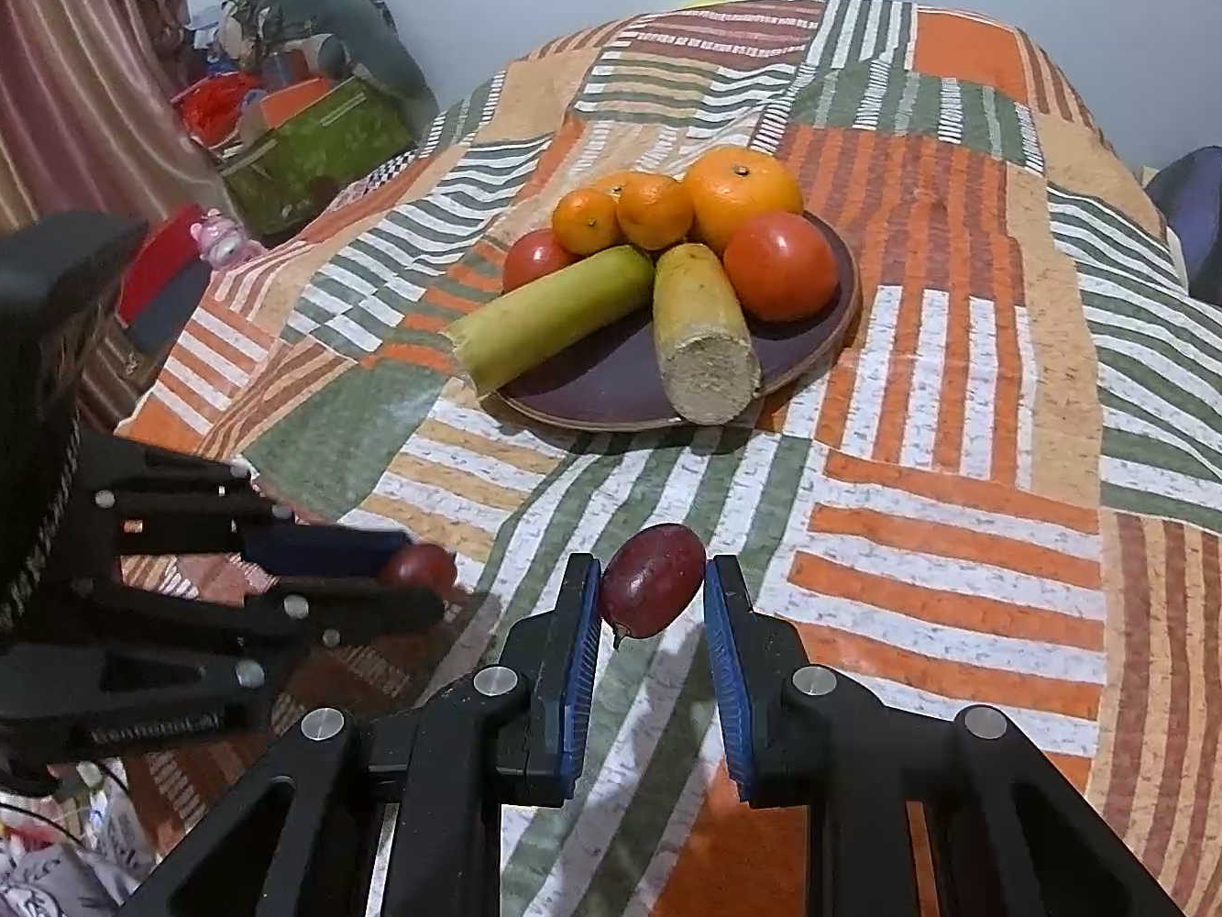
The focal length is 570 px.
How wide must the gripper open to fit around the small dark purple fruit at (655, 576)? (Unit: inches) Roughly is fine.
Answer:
Side to side, the width of the small dark purple fruit at (655, 576) is about 1 inch.
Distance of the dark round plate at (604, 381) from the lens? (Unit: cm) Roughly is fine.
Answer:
From the viewpoint of this photo, the dark round plate at (604, 381) is 26 centimeters away.
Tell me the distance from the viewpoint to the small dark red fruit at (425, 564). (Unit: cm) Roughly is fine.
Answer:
Relative to the camera, the small dark red fruit at (425, 564) sits at a depth of 16 centimeters.
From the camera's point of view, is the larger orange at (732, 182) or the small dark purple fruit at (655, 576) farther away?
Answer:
Between the small dark purple fruit at (655, 576) and the larger orange at (732, 182), the one lying at greater depth is the larger orange.
